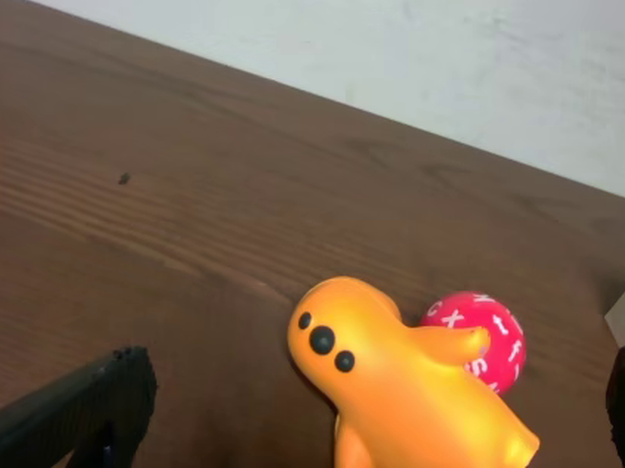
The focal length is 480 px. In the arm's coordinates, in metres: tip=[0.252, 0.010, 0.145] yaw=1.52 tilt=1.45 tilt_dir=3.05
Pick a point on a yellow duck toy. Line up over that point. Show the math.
Yellow duck toy: at (423, 418)
Going straight down, the gripper lands: below the image
Error right in the image ≈ 0.058 m
Error up in the image ≈ 0.066 m
Image right, in the arm's axes = (cos(yaw), sin(yaw)) = (cos(1.52), sin(1.52)) = (0.051, 0.999)
Image up, in the arm's axes = (-sin(yaw), cos(yaw)) = (-0.999, 0.051)
Move = error right * image right + error up * image up = 0.058 * (0.051, 0.999) + 0.066 * (-0.999, 0.051) = (-0.063, 0.061) m
Goal = tip + move = (0.252, 0.010) + (-0.063, 0.061) = (0.189, 0.071) m
Distance to move = sqrt((-0.063)^2 + 0.061^2) = 0.088 m
Lined up before moving (within 0.02 m)? 0.088 >= 0.02, so no
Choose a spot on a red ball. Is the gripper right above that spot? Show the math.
Red ball: at (466, 310)
Going straight down, the gripper lands: below the image
Error right in the image ≈ 0.087 m
Error up in the image ≈ 0.135 m
Image right, in the arm's axes = (cos(yaw), sin(yaw)) = (cos(1.52), sin(1.52)) = (0.051, 0.999)
Image up, in the arm's axes = (-sin(yaw), cos(yaw)) = (-0.999, 0.051)
Move = error right * image right + error up * image up = 0.087 * (0.051, 0.999) + 0.135 * (-0.999, 0.051) = (-0.130, 0.094) m
Goal = tip + move = (0.252, 0.010) + (-0.130, 0.094) = (0.122, 0.104) m
Distance to move = sqrt((-0.130)^2 + 0.094^2) = 0.160 m
Lined up (within 0.02 m)? 0.160 >= 0.02, so no
